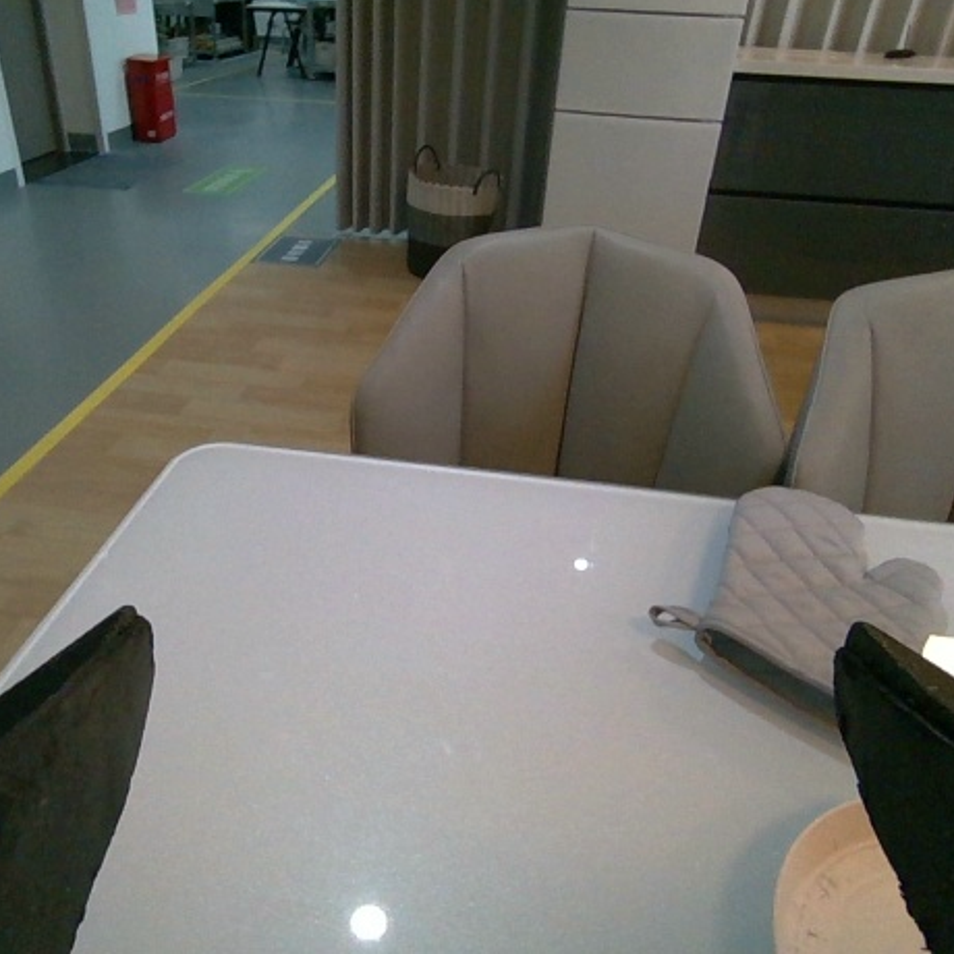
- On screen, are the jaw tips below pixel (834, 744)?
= no
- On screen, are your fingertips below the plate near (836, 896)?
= no
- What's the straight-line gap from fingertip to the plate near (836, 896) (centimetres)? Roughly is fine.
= 43
